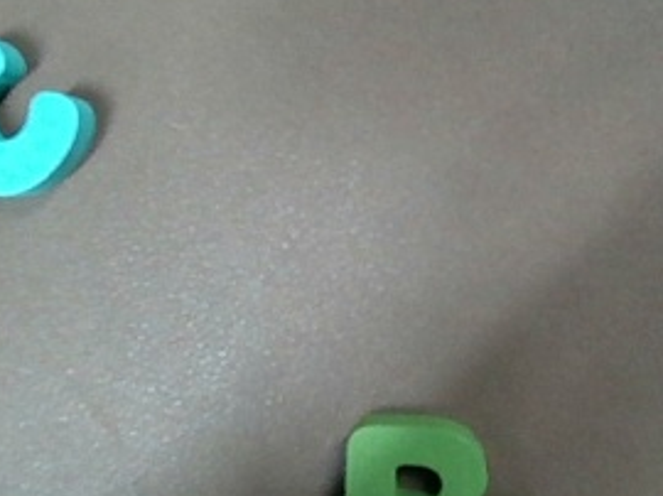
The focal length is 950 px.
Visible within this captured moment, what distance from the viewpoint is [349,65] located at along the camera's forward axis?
6.08 inches

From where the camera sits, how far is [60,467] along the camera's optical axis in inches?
6.55

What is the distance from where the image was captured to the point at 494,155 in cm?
15.2

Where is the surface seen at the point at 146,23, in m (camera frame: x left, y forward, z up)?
(0.029, 0.159, 0.036)

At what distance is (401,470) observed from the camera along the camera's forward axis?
6.07 inches

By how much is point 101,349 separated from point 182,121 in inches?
1.57

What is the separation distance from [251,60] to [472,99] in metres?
0.04

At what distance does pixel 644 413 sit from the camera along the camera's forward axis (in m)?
0.15

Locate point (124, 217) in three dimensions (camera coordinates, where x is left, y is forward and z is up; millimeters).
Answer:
(33, 162, 5)

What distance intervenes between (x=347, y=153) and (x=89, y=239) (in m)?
0.04

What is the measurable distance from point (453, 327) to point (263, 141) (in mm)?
43

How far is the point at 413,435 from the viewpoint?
150mm

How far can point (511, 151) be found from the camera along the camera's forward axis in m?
0.15

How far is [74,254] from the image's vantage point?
0.16 metres

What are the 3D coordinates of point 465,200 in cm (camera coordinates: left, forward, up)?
(-2.2, 15.3, 0.8)

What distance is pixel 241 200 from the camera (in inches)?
6.25

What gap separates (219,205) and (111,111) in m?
0.02

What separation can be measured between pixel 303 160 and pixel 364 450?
47mm
